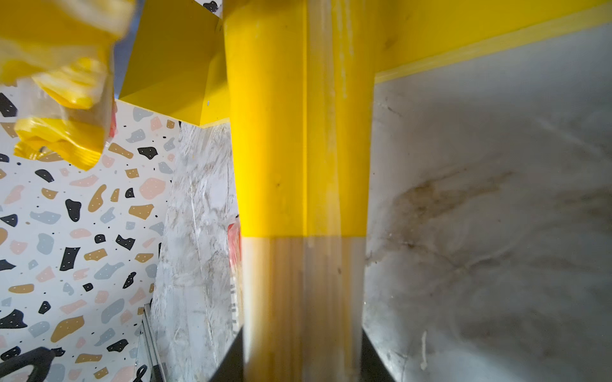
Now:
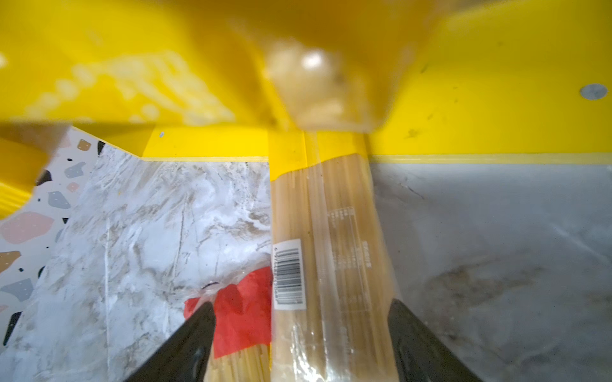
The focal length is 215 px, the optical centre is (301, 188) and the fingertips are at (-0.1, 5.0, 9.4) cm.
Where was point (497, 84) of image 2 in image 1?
out of view
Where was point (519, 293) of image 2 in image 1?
[482, 200]
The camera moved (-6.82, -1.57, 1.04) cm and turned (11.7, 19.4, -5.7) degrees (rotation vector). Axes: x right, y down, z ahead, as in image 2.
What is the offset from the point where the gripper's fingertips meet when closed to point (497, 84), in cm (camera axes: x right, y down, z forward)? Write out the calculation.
Same point in image 1: out of view, so can't triangulate
Estimated depth: about 13.8 cm
Right of the camera: about 12.7 cm
Down from the camera: about -6.3 cm
From the fingertips = (right, down, depth) - fingertips = (12.7, -6.3, 13.8) - (-0.1, 5.0, 9.4) = (12.8, -11.3, 4.4) cm
Between the fingers? no
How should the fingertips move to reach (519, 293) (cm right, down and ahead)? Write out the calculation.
Same point in image 1: (482, 200)
Lens distortion: small
Without the rotation = (482, 200) rotated by (-11.7, -19.4, 5.7) degrees = (383, 251)
Disparity in x = 383 - 519 = -136 px
Pixels from centre = 383 - 301 = 82 px
Depth = (focal length * move right - pixels from centre * move ahead) / disparity = (215 * (-6.82) - 82 * 1.04) / (-136) = (-1466.3 - 85.28) / (-136) = -1551.58 / (-136) = 11.4 cm
Right of the camera: about 11.7 cm
Down from the camera: about 5.2 cm
From the fingertips = (right, down, depth) - fingertips = (11.7, 5.2, 11.4) - (-0.1, 5.0, 9.4) = (11.8, 0.2, 2.0) cm
Between the fingers? no
